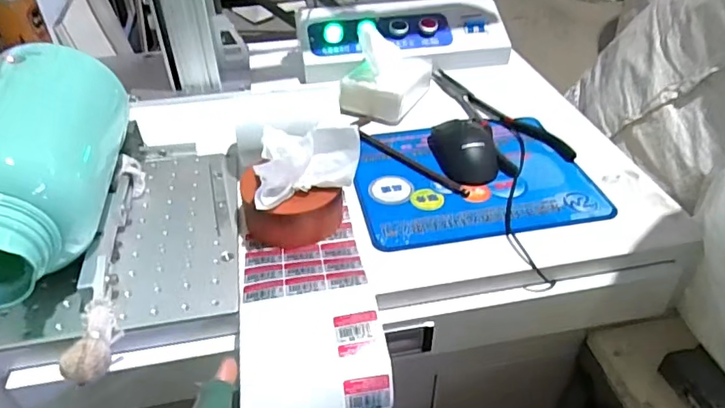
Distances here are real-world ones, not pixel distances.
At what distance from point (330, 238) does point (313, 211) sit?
0.126ft

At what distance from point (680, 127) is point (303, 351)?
2.332ft

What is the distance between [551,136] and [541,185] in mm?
99

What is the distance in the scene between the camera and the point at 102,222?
0.47m

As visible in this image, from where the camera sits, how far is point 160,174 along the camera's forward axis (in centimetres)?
59.2

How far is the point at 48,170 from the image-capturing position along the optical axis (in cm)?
42.3

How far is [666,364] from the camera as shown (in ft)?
1.72

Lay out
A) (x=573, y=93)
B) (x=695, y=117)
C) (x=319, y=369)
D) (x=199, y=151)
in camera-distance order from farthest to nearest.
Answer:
(x=573, y=93)
(x=695, y=117)
(x=199, y=151)
(x=319, y=369)

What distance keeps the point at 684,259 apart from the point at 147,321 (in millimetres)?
507

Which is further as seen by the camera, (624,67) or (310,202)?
(624,67)

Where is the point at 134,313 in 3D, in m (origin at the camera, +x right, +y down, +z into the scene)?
(-0.191, 0.092, 0.440)

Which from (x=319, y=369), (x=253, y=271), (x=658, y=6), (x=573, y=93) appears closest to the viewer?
(x=319, y=369)

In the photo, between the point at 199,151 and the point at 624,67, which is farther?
the point at 624,67

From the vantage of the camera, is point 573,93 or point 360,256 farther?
point 573,93

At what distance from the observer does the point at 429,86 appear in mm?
752

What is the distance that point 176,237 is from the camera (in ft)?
1.67

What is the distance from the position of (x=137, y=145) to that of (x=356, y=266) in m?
0.32

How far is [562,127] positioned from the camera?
663mm

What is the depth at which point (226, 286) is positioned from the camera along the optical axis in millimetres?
464

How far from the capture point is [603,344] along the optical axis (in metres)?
0.55

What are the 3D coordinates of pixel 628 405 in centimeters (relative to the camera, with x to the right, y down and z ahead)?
(25.9, 19.7, 51.1)

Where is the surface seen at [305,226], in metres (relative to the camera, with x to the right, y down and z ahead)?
(-0.054, 0.022, 0.497)

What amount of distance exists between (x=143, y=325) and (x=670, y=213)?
20.40 inches
